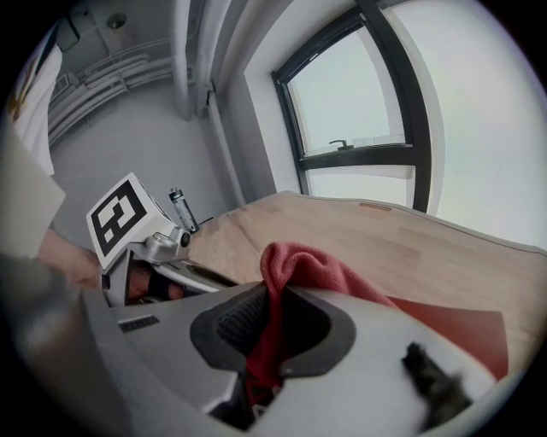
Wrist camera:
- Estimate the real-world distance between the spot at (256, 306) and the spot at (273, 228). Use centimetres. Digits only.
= 35.7
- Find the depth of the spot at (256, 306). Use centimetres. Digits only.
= 7.9
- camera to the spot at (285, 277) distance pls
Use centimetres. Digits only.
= 9.5
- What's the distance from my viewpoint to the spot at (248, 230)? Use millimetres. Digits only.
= 475
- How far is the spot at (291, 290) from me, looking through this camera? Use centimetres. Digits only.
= 8.5
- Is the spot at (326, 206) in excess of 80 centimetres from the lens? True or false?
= False
